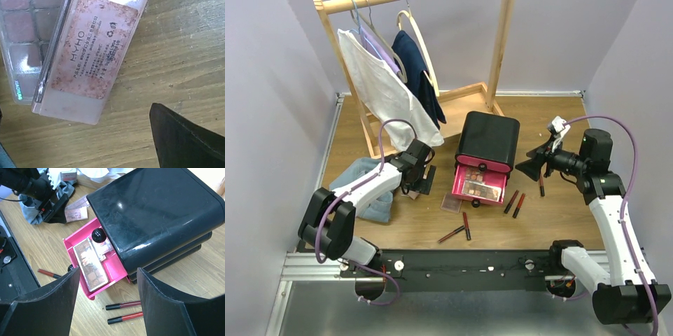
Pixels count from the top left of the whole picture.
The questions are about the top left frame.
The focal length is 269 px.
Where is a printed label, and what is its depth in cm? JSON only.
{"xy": [94, 41], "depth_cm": 15.5}
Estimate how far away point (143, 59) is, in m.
0.179
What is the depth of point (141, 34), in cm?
17.2
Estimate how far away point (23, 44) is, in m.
0.177
